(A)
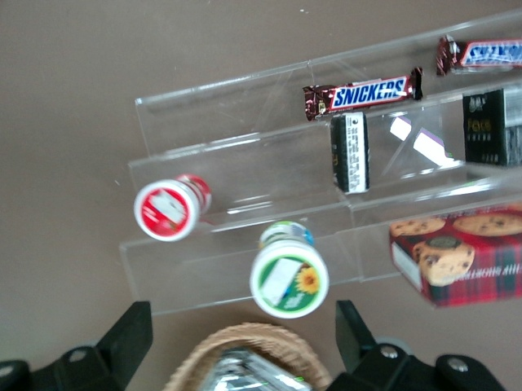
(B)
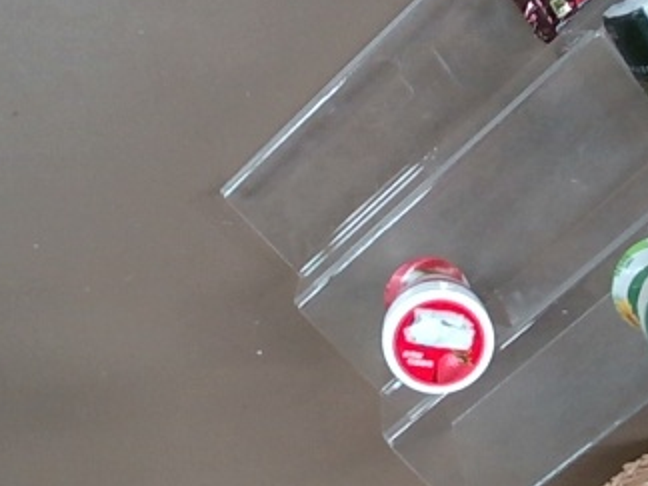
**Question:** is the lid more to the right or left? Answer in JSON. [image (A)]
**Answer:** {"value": "left"}

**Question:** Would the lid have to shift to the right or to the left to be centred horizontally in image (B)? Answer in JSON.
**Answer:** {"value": "left"}

